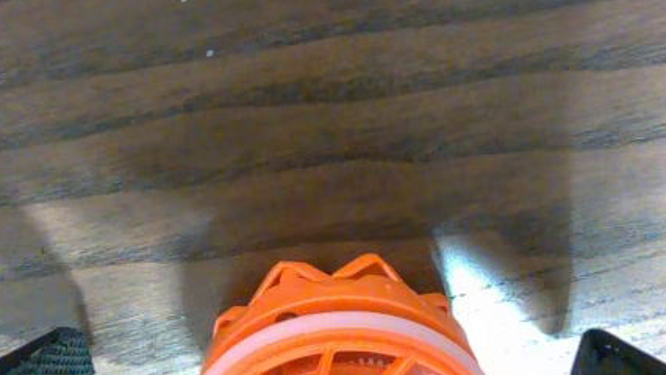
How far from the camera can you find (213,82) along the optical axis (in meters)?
0.082

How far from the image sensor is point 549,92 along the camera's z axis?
0.281ft

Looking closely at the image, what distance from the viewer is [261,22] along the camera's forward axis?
0.079m

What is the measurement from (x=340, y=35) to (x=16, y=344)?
0.087m

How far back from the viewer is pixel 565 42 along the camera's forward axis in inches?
3.25

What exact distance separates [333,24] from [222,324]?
0.057m

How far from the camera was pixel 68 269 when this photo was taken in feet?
0.308

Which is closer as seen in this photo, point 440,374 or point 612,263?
point 440,374

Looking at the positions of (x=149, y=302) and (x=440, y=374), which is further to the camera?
(x=149, y=302)

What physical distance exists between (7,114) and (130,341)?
0.048 meters

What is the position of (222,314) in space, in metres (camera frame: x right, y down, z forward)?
(-0.021, 0.024, 0.096)

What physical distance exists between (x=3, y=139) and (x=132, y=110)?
0.075ft

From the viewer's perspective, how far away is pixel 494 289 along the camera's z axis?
3.92 inches

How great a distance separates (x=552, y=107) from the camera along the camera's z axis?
86 millimetres

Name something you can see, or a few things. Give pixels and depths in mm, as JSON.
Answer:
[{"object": "orange toy", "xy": [343, 363], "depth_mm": 75}]

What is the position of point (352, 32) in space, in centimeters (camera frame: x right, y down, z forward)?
(0.3, -2.5, 8.0)

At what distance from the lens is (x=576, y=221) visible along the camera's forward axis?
95mm
